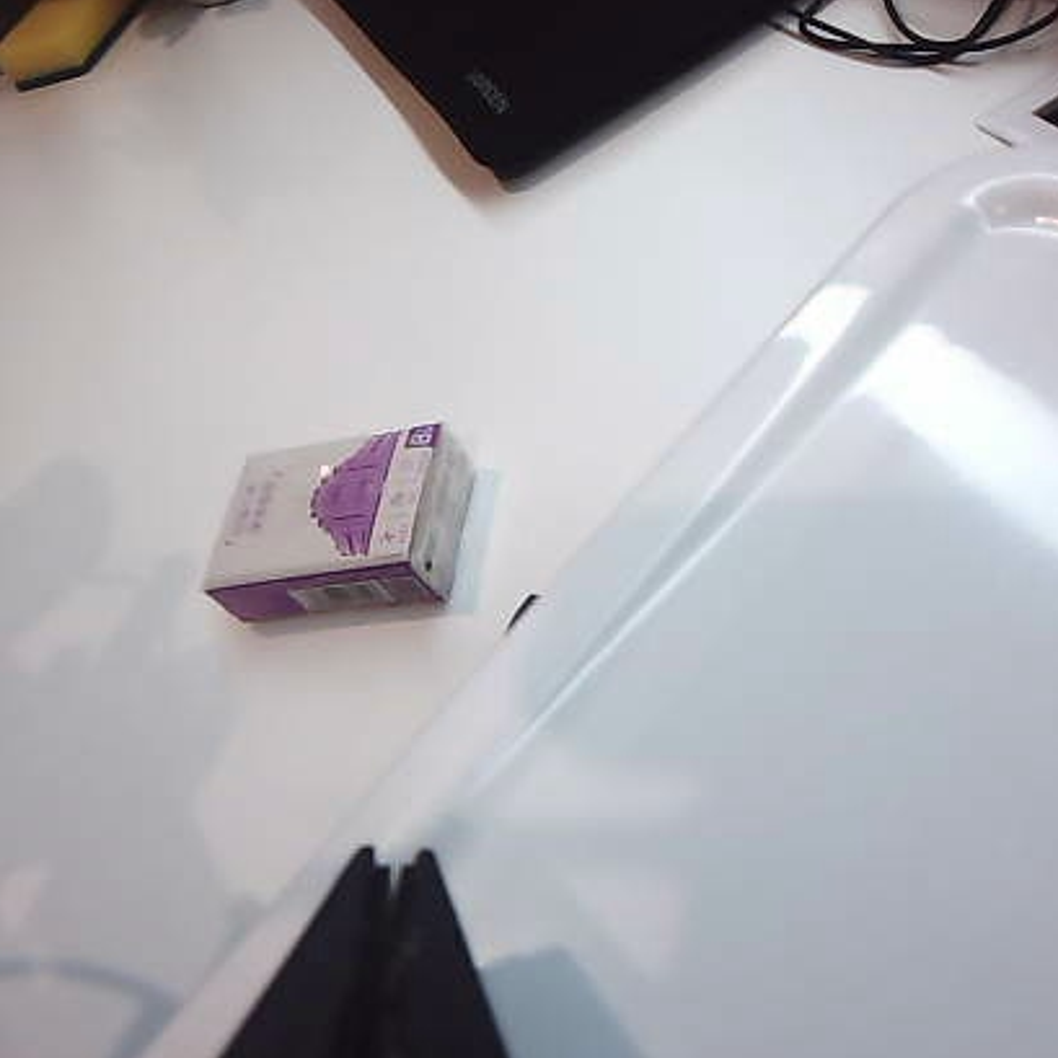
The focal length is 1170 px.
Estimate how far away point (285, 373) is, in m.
0.47
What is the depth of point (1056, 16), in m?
0.41
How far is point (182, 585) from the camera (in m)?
0.41
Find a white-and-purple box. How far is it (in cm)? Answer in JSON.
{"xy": [334, 523], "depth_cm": 35.5}
